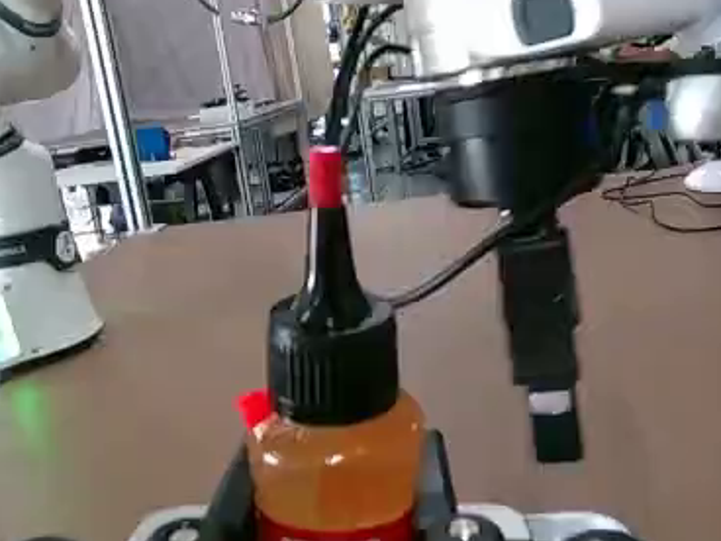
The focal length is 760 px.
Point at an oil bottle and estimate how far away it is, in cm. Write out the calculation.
Pixel: (337, 447)
Opposite edges: (271, 404), (416, 404)
Size in the image = 416 - 271 = 145 px
Physical size ≈ 2.3 cm
Distance from the camera = focal length × physical size / size in the image = 760 × 2.3 / 145 = 12.1 cm
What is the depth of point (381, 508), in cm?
11.6
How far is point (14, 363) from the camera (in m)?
0.818
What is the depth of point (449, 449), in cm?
55.8
